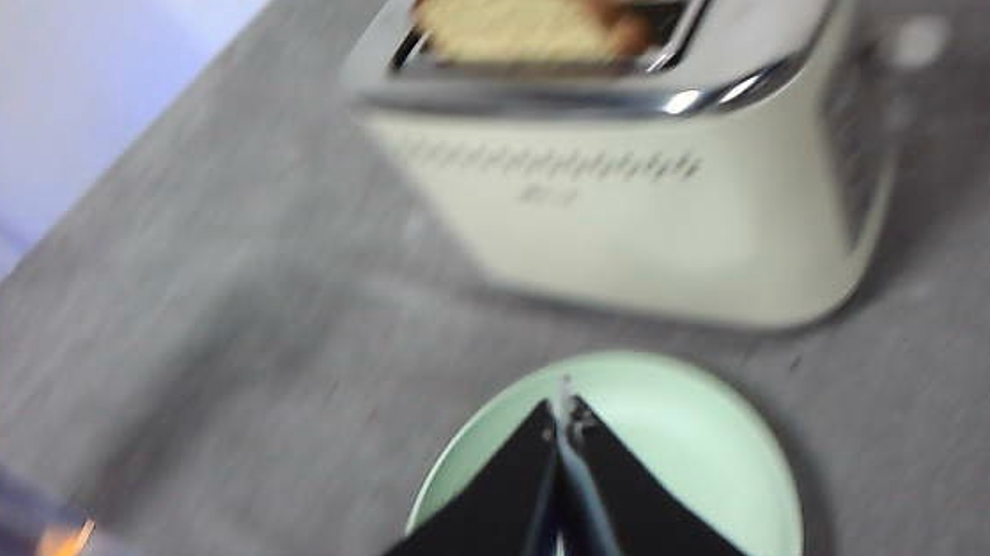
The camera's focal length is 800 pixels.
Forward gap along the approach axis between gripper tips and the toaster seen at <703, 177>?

About 21.0 cm.

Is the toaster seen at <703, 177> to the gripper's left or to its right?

Right.

